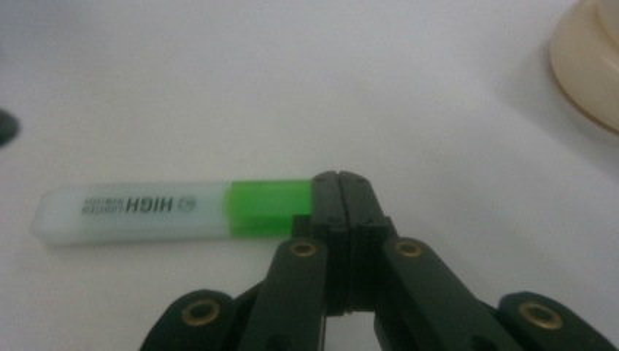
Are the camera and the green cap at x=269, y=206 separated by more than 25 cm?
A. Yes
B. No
B.
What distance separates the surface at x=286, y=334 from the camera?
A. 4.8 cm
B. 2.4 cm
A.
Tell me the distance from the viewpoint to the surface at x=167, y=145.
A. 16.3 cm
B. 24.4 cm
A.
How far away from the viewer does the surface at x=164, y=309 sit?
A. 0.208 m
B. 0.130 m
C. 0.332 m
B.
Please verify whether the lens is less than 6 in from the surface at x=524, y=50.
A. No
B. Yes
A.
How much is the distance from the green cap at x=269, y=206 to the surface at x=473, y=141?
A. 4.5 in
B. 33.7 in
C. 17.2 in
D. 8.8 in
A.
